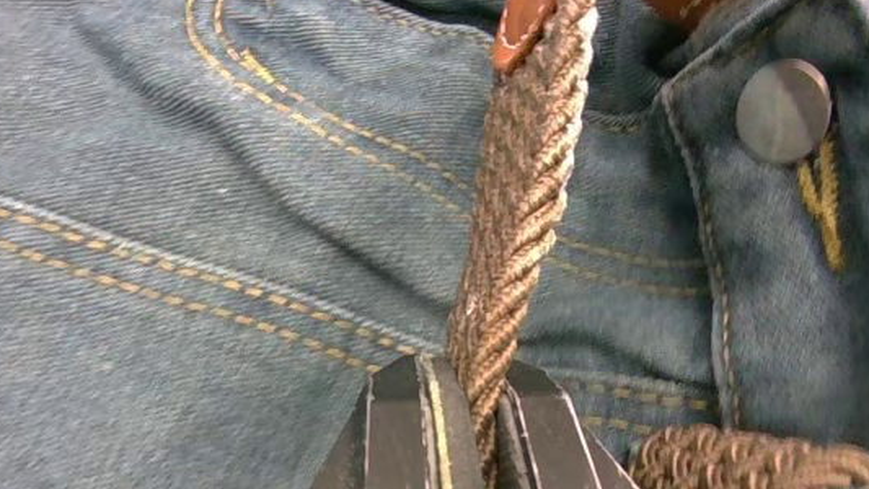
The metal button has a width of 0.6 inches.
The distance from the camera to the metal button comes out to 4.1 inches.
